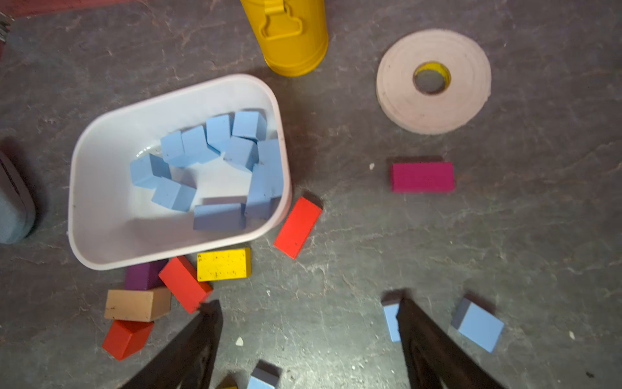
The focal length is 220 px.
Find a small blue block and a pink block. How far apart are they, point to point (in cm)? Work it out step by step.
Small blue block: at (173, 195), depth ≈ 25.5 cm
Pink block: at (424, 177), depth ≈ 23.2 cm
Gap in the image plane ≈ 28.1 cm
Depth gap = 25.5 - 23.2 = 2.3 cm
Total distance = sqrt(gap in the image plane^2 + depth gap^2) = sqrt(28.1^2 + 2.3^2) = 28.2 cm
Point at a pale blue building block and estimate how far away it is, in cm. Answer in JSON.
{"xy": [474, 322], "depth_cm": 20.2}
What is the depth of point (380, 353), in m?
0.222
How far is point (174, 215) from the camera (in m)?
0.283
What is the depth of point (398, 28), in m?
0.283
